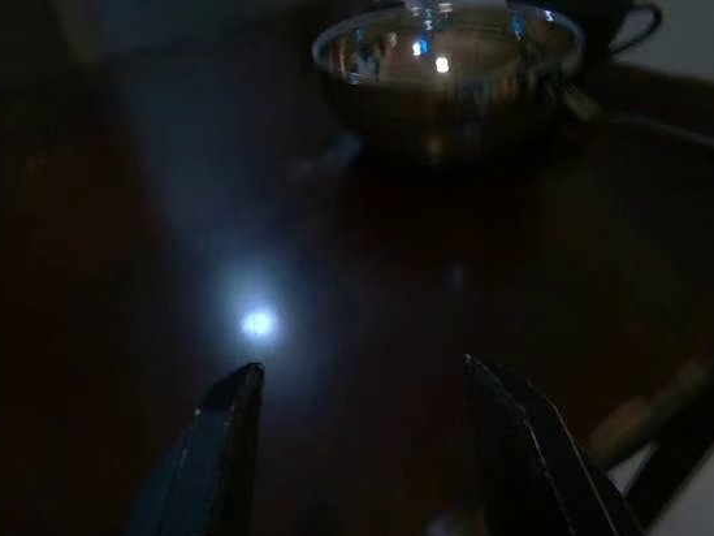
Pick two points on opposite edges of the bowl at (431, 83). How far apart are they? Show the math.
True size ≈ 14.0 cm
Edges: (323, 83), (565, 83)
Apparent size = 565 − 323 = 242 px
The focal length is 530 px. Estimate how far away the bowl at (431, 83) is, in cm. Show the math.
Distance = focal length × true size ÷ apparent size = 530 × 14.0 ÷ 242 = 30.7 cm
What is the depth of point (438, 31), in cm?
37.8
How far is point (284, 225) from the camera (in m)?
0.315
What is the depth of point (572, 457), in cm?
7.5
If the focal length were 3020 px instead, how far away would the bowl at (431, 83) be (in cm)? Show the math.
Distance = focal length × true size ÷ apparent size = 3020 × 14.0 ÷ 242 = 174.7 cm
